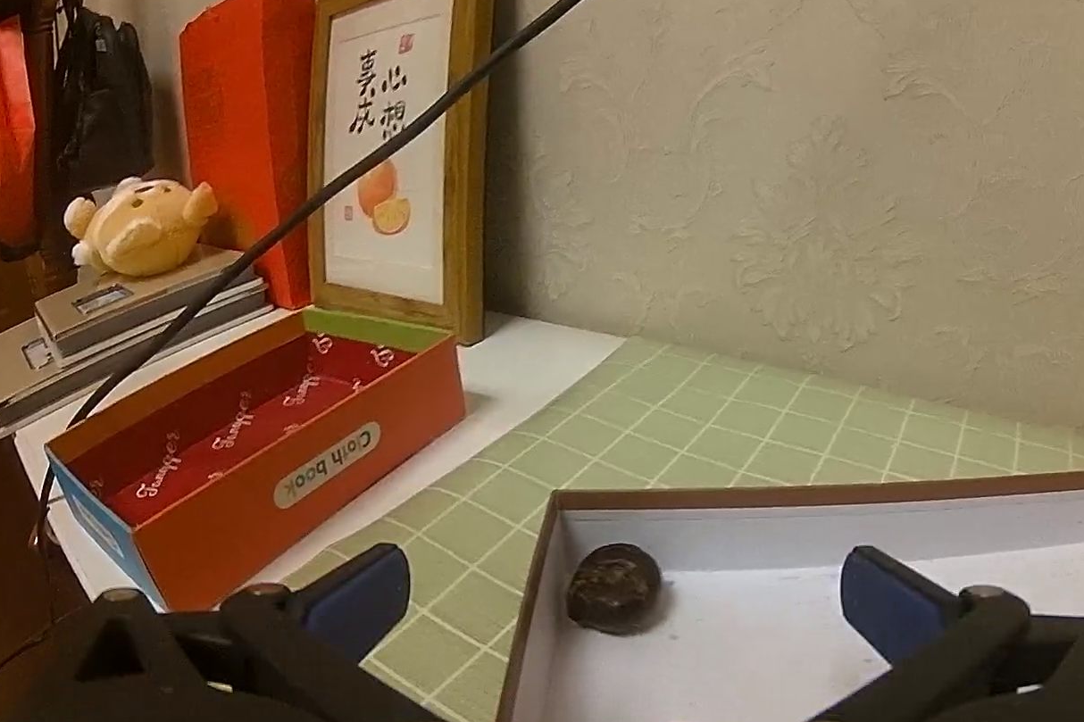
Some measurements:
Estimate the dark brown fruit near 612,591's real width, not how big it looks in the image. Use cm. Round it. 4
The dark brown fruit near 612,591 vs the red box near 161,474, which is nearer the lens? dark brown fruit
